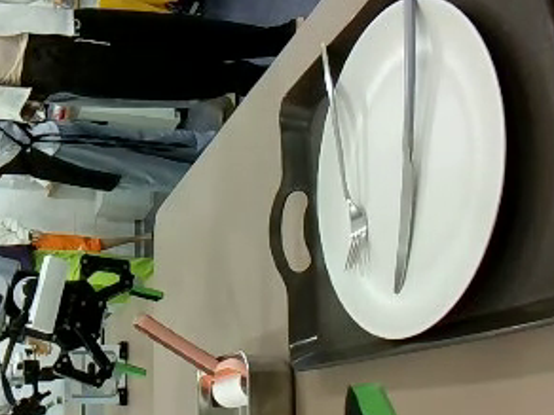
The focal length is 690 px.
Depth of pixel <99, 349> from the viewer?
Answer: Somewhere near 76.0 centimeters.
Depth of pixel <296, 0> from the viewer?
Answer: Somewhere near 270.9 centimeters.
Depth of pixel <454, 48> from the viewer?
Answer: Somewhere near 46.5 centimeters.
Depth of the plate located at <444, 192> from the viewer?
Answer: Somewhere near 47.7 centimeters.
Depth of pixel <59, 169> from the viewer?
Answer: Somewhere near 303.6 centimeters.
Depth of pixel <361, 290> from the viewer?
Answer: Somewhere near 56.6 centimeters.
